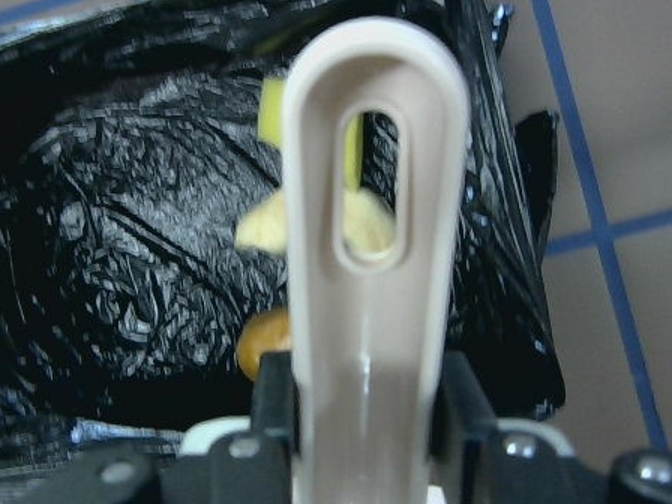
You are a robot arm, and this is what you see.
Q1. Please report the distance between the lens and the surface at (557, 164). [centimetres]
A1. 44.6 cm or so.

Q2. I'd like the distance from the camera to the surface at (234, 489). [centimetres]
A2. About 9.7 cm from the camera.

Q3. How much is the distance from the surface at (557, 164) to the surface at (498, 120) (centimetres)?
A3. I get 10.2 cm.

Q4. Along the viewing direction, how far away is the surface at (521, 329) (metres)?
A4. About 0.378 m.

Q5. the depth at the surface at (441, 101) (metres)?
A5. The depth is 0.120 m.

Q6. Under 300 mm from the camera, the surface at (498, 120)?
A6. No.

